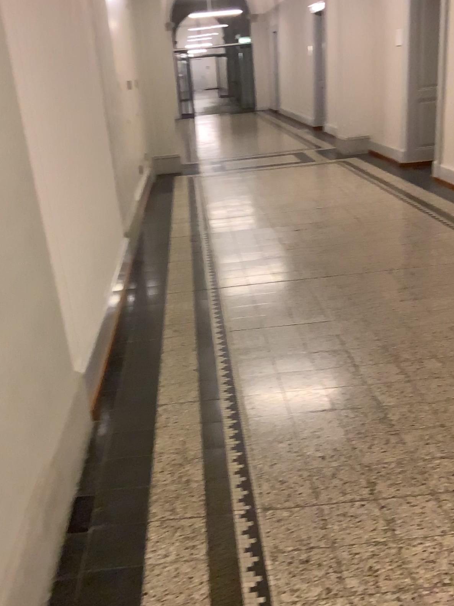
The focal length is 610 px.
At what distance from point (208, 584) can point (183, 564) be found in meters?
0.12

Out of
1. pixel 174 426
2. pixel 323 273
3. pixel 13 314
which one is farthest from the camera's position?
pixel 323 273

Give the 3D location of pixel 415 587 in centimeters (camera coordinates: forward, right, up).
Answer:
(178, 54, -82)

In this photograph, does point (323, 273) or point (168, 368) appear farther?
point (323, 273)

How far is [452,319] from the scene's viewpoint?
11.5ft

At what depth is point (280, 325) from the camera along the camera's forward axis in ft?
11.9

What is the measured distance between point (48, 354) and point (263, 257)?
2889mm

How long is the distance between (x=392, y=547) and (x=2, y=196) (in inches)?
64.1

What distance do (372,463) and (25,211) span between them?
1.58m

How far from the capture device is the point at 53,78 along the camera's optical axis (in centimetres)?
277

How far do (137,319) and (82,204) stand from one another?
0.90 m

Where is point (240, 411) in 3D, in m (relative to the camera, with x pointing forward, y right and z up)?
(2.77, 0.06, -0.49)

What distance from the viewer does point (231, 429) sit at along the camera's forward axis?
2638 mm

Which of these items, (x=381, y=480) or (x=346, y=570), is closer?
(x=346, y=570)

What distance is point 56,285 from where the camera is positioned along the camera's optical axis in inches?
96.1

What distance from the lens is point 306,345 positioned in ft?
11.0

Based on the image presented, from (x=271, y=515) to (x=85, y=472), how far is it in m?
0.76

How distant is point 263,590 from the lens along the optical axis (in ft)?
5.93

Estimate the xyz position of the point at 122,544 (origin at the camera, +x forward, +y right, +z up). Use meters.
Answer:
(2.02, -0.35, -0.80)

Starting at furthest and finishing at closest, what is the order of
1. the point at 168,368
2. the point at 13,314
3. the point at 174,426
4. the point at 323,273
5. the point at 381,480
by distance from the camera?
the point at 323,273 → the point at 168,368 → the point at 174,426 → the point at 381,480 → the point at 13,314

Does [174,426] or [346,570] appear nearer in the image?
[346,570]

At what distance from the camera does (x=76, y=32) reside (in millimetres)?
3494

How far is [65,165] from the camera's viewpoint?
2981 mm
